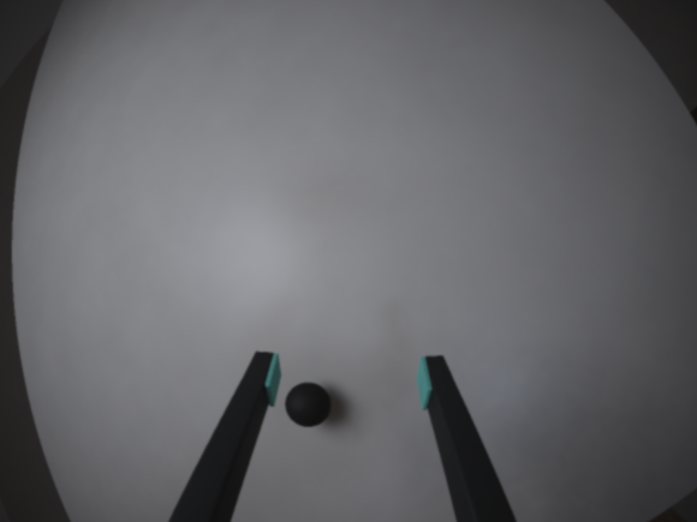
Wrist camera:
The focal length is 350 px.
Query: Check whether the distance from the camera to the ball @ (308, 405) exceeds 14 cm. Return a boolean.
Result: True
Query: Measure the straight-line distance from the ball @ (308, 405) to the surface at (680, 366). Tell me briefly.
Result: About 29.9 cm.
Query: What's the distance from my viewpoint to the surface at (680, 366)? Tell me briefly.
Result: I'd estimate 18.1 cm.
